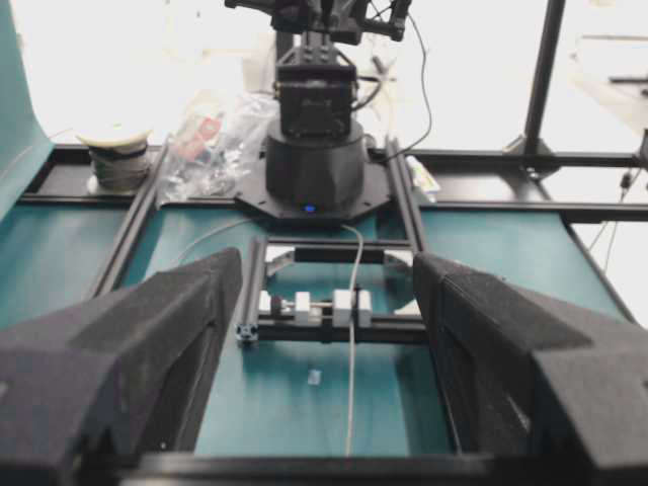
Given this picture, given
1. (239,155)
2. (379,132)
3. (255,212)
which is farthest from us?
(379,132)

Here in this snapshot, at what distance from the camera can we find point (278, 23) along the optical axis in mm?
726

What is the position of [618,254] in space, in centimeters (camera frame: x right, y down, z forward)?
(35.4, 1.9, 74.8)

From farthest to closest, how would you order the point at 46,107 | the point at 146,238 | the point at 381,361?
the point at 46,107 > the point at 146,238 > the point at 381,361

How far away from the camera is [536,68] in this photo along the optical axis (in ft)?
2.981

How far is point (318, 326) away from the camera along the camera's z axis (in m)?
0.565

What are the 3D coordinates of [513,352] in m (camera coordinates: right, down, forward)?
(0.030, 0.017, 0.097)

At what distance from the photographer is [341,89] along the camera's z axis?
74.4 centimetres

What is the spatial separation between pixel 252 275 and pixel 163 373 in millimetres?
505

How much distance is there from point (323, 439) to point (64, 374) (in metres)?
0.428

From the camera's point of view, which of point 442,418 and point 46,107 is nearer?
point 442,418

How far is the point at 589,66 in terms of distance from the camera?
3.325m

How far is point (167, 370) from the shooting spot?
125 mm

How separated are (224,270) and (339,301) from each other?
0.409 metres

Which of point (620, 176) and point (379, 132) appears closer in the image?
point (620, 176)

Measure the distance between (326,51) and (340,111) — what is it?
0.074 metres

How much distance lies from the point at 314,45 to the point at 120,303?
682 mm

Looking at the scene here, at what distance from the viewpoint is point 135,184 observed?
2.825 ft

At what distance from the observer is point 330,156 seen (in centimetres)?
76.3

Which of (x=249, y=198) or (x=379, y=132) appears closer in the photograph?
(x=249, y=198)

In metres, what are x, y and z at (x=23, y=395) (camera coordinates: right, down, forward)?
(-0.041, 0.022, 0.090)

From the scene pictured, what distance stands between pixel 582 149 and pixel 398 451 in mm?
759

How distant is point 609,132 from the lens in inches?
47.13
